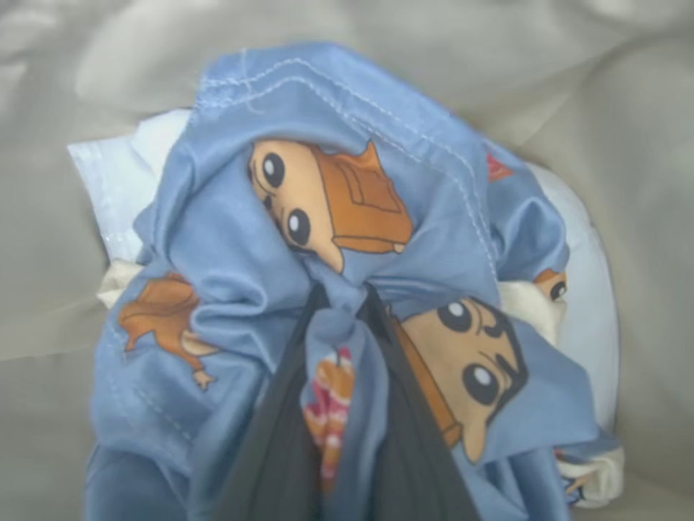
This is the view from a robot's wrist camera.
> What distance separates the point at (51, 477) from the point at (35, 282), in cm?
9.1 centimetres
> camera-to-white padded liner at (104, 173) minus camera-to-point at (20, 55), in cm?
6.1 centimetres
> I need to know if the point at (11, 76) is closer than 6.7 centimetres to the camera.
no
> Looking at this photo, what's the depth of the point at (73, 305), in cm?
19.3 centimetres
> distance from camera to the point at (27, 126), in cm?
14.0 centimetres
